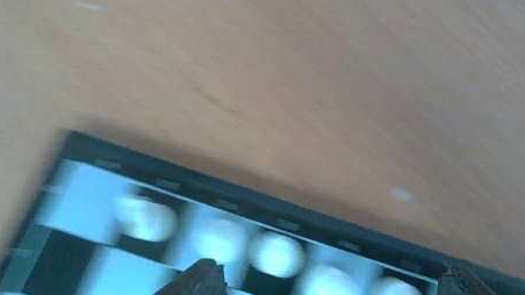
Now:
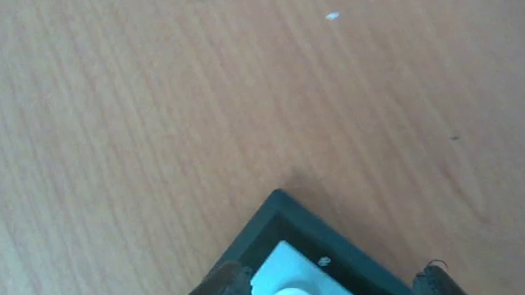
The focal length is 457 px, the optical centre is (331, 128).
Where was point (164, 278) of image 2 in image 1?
[0, 220]
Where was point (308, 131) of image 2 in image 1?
[88, 89]
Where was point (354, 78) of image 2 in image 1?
[114, 43]
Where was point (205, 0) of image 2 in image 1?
out of view
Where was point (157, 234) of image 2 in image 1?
out of view
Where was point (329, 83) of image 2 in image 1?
[96, 51]
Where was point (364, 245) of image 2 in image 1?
[147, 152]
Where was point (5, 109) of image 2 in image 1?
out of view
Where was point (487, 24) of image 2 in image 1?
out of view
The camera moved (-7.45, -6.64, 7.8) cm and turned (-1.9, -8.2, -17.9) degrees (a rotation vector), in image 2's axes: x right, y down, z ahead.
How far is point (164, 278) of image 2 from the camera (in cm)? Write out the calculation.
Match in image 1: (0, 220)
Lens distortion: small
With the camera's turn undone = (0, 220) rotated by (1.9, 8.2, 17.9) degrees = (82, 110)
Disparity in y = 110 - 278 = -168 px
Pixels from centre = 110 - 128 = -18 px
Depth = (focal length * move down - pixels from centre * move ahead) / disparity = (457 * (-6.64) - (-18) * 7.8) / (-168) = (-3034.48 - (-140.4)) / (-168) = -2894.08 / (-168) = 17.2 cm
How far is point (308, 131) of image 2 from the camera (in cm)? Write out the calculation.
Match in image 1: (88, 89)
Lens distortion: small
With the camera's turn undone = (88, 89) rotated by (1.9, 8.2, 17.9) degrees = (189, 17)
Disparity in x = 189 - 308 = -119 px
Pixels from centre = 189 - 331 = -142 px
Depth = (focal length * move right - pixels from centre * move ahead) / disparity = (457 * (-7.45) - (-142) * 7.8) / (-119) = (-3404.65 - (-1107.6)) / (-119) = -2297.05 / (-119) = 19.3 cm
